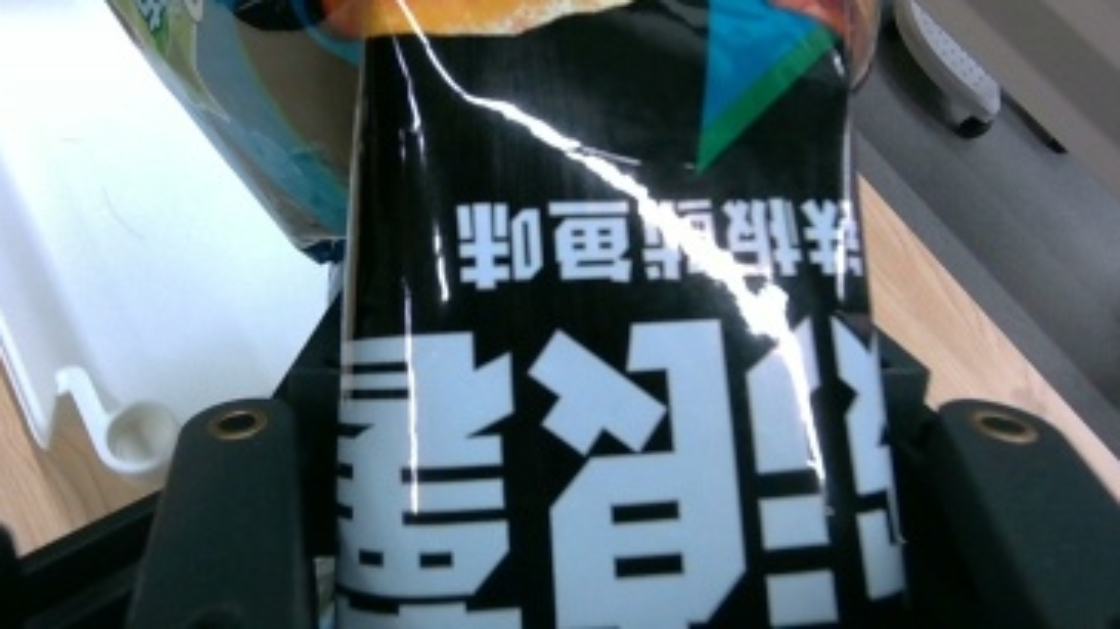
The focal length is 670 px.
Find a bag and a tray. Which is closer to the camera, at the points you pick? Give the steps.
Bag: at (606, 400), depth ≈ 6.1 cm
Tray: at (53, 246), depth ≈ 26.7 cm
Compare the depths: 6.1 < 26.7
Closer: bag
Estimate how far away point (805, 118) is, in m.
0.064
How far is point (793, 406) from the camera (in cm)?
6.2
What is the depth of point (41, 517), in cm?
22.4
